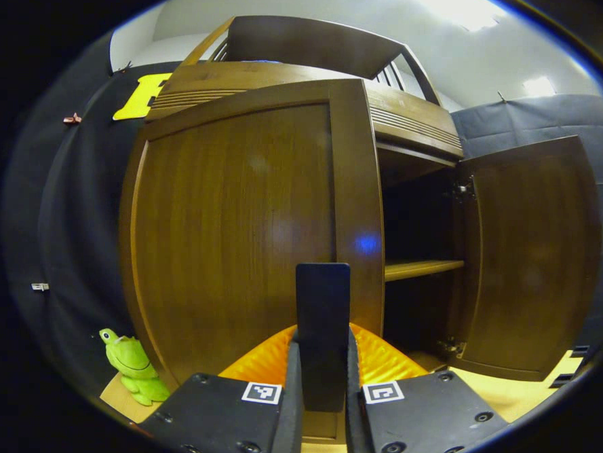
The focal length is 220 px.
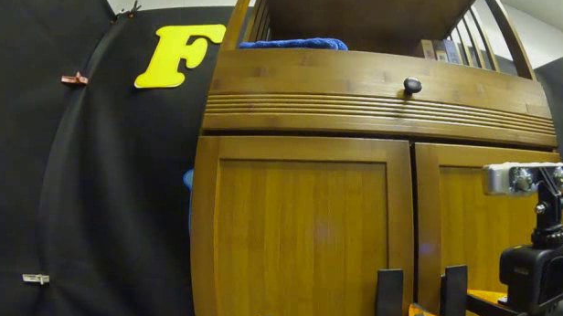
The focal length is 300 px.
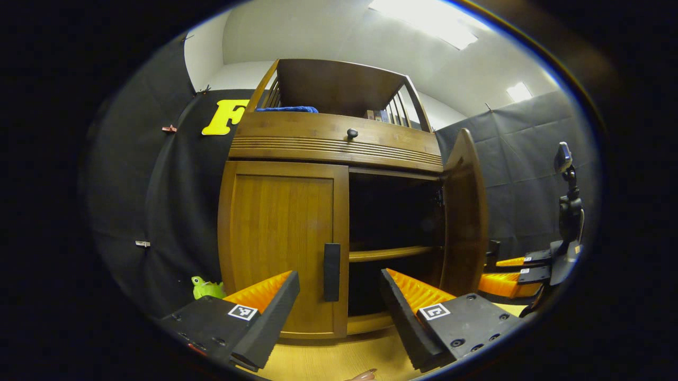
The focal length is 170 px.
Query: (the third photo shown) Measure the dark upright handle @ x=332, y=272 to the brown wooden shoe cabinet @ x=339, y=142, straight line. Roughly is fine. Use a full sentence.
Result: The 3D distance between the dark upright handle @ x=332, y=272 and the brown wooden shoe cabinet @ x=339, y=142 comes to 32 cm.
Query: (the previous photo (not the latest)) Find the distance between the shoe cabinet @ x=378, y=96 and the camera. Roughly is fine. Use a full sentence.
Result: The camera sees the shoe cabinet @ x=378, y=96 at a depth of 38 cm.
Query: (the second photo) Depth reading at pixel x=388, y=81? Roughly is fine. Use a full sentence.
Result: The camera depth at pixel x=388, y=81 is 39 cm.
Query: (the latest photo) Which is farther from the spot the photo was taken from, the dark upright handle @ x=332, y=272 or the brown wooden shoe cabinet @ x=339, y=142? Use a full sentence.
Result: Between the dark upright handle @ x=332, y=272 and the brown wooden shoe cabinet @ x=339, y=142, the object deeper in the scene is the brown wooden shoe cabinet.
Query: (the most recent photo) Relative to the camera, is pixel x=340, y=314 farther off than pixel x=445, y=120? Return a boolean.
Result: false
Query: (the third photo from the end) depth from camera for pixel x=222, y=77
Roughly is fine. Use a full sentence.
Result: The camera is separated from pixel x=222, y=77 by 24 cm.
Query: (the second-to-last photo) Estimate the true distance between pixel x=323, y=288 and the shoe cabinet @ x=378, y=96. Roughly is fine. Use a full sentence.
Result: Going straight from pixel x=323, y=288 to the shoe cabinet @ x=378, y=96 covers 30 cm.
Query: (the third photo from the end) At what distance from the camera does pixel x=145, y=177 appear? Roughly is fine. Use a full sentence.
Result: Along the camera's viewing axis, pixel x=145, y=177 is 20 cm out.
